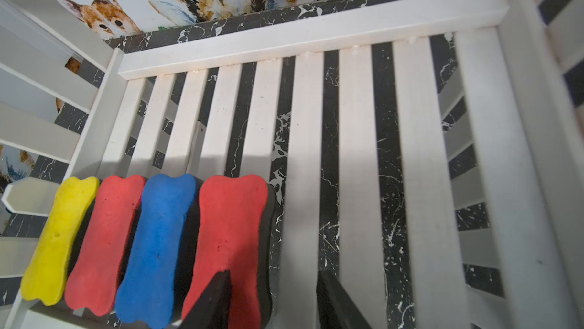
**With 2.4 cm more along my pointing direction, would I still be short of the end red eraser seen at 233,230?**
no

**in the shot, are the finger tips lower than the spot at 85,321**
no

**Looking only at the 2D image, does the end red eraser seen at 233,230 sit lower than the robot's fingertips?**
no

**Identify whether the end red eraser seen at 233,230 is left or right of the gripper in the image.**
left

